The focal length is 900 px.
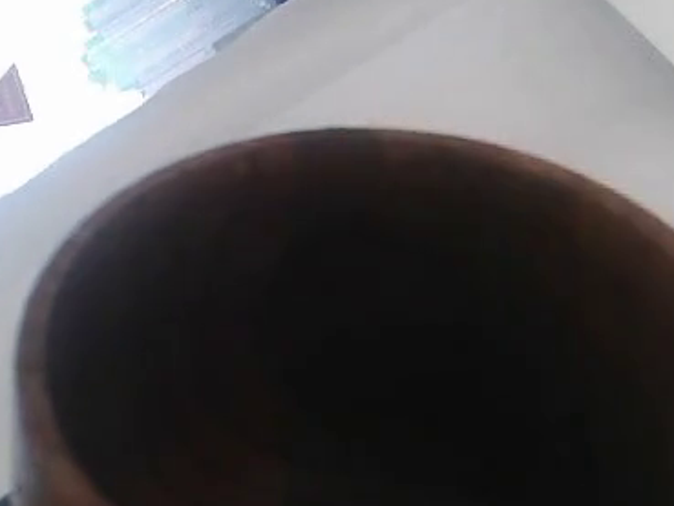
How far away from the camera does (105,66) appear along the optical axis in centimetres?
184.9

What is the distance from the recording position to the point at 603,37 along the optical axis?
0.68 metres

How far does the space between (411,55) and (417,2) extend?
5.6 centimetres

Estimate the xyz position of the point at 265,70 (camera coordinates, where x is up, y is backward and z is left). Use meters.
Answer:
(0.160, -0.797, 0.062)

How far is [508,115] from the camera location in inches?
26.51

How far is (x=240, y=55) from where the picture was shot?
82.0 cm

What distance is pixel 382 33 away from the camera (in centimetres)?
76.3

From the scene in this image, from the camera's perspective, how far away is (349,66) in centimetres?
75.9

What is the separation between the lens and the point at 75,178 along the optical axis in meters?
0.81

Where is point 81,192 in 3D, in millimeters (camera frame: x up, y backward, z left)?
(53, -802, 226)

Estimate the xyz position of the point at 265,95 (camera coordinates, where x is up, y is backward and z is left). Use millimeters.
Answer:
(135, -781, 61)

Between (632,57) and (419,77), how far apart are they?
0.16 meters

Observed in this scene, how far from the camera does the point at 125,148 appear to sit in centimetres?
81.3

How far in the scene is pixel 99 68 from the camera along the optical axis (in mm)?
1851

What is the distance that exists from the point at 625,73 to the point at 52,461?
64.4 centimetres
